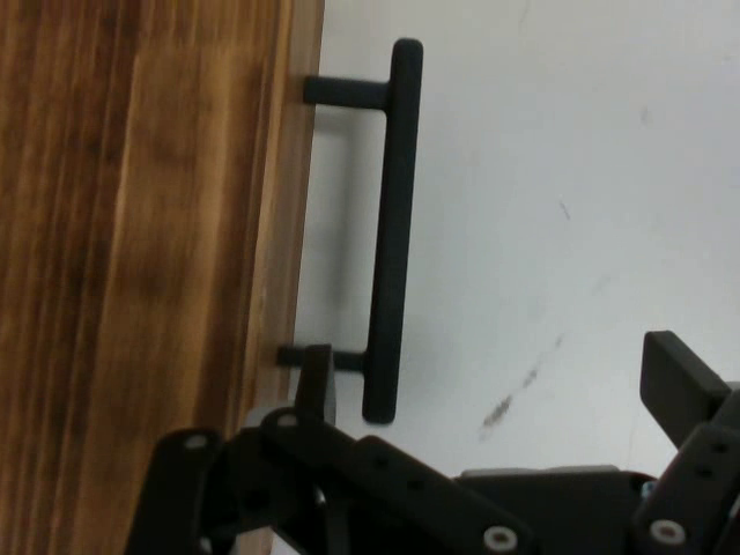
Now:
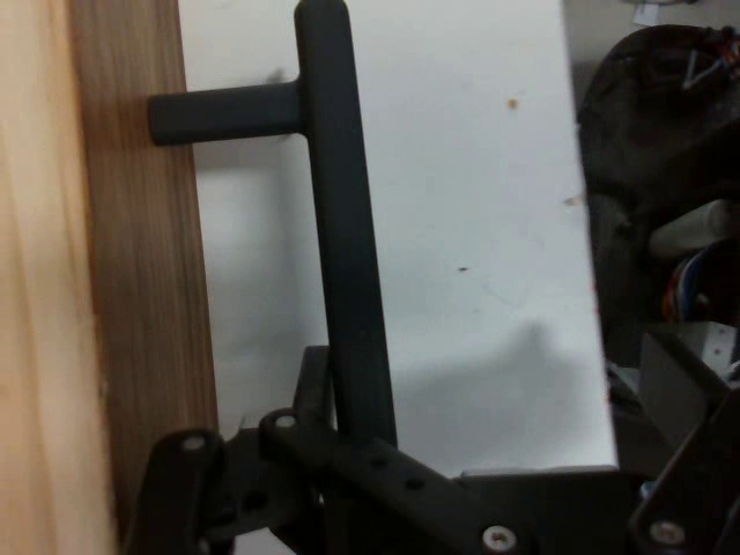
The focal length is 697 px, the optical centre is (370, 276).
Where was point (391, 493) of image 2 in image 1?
on the gripper
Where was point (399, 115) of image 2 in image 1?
out of view
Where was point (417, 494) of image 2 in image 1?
on the gripper
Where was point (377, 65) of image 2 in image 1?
out of view
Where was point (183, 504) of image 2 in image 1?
on the gripper
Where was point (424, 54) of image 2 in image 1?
out of view
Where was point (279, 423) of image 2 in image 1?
on the gripper
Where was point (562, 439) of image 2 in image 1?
out of view
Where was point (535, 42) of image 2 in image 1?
out of view
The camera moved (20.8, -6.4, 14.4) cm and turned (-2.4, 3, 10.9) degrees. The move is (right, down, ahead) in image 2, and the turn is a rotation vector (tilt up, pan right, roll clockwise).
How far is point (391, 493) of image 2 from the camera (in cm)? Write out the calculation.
Same point in image 1: it moves with the camera, so can't triangulate
Estimated depth ≈ 10.6 cm
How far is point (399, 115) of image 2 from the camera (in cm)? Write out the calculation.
Same point in image 1: out of view, so can't triangulate
Estimated depth ≈ 28.4 cm
